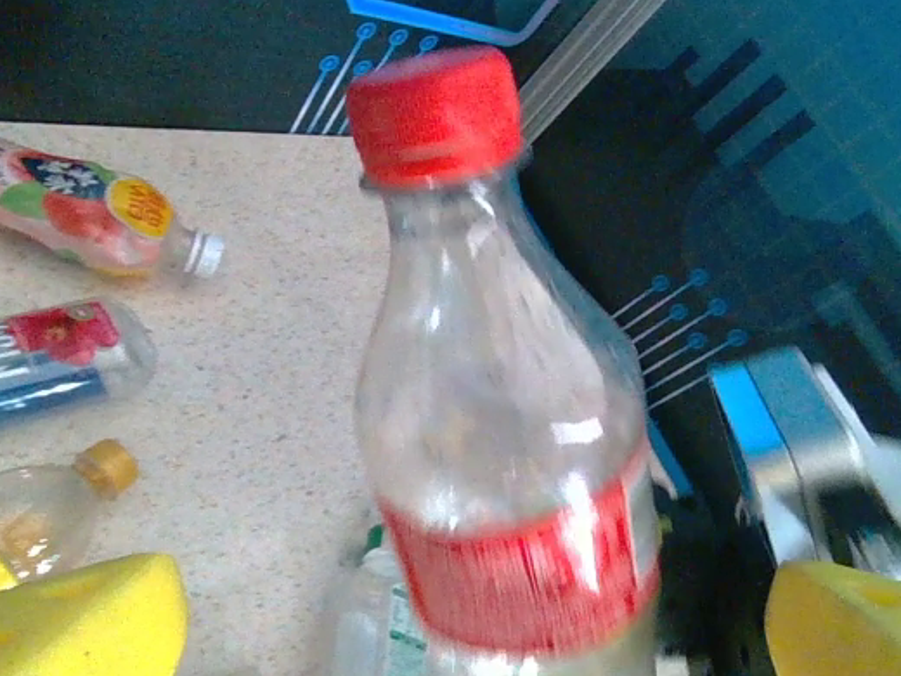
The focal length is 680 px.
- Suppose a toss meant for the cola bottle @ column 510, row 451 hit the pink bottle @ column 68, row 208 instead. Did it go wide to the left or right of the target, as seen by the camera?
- Left
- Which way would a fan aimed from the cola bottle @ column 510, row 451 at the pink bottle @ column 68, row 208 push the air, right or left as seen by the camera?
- Left
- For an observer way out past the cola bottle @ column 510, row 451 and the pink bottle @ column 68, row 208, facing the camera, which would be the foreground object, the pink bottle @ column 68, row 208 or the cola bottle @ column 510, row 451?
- The pink bottle
